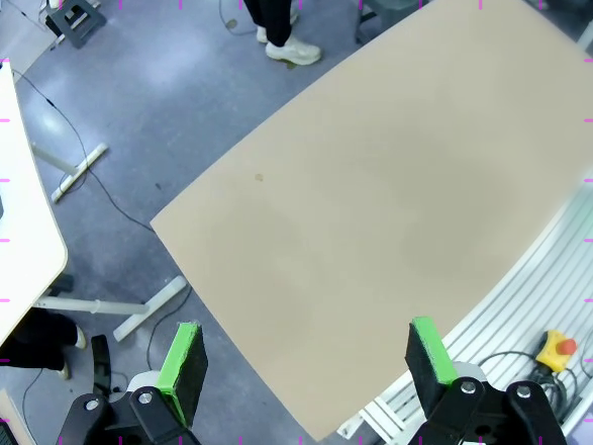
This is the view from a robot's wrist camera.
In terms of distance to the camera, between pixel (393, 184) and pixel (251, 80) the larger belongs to pixel (251, 80).
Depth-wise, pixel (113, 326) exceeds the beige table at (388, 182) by 1.0 m.
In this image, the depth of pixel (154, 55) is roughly 2.1 m.
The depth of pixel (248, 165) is 0.8 m.
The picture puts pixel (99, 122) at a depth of 2.1 m.
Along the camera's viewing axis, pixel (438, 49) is 0.8 m out.
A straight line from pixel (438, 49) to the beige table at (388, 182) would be 0.4 m long.
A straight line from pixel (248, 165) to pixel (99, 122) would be 1.8 m long.
